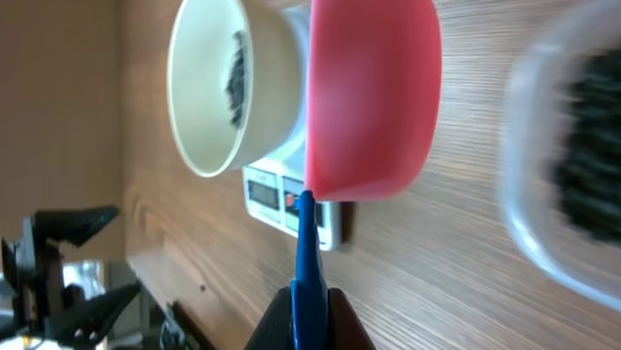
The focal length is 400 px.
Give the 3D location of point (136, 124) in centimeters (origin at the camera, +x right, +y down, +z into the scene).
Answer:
(-39.3, -11.5, 89.1)

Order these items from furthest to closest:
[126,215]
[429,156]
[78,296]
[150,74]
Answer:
1. [126,215]
2. [150,74]
3. [78,296]
4. [429,156]

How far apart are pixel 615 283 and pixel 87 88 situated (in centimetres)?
106.3

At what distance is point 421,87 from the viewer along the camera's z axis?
0.116 m

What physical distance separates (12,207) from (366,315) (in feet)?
3.036

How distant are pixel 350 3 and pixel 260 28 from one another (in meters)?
0.192

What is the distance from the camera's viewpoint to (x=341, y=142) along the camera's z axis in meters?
0.114

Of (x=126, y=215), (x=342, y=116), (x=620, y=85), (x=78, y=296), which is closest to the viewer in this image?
(x=342, y=116)

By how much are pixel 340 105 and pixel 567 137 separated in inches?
4.57

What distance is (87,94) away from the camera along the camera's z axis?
3.131 feet

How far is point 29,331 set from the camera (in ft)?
1.180

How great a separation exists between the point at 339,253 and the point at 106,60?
34.13 inches

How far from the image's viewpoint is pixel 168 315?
2.454ft

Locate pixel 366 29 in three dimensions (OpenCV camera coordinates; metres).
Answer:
(0.016, -0.041, 0.112)

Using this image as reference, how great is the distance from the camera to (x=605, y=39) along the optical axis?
15.0 centimetres

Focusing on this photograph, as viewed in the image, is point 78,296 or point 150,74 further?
point 150,74

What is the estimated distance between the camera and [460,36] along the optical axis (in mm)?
258

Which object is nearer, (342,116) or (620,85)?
(342,116)

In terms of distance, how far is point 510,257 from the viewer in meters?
0.246

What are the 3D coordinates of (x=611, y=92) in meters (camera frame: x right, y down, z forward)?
(0.120, -0.033, 0.154)

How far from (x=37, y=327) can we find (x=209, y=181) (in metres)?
0.284

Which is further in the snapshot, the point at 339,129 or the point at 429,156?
the point at 429,156

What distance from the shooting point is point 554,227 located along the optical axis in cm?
17.0
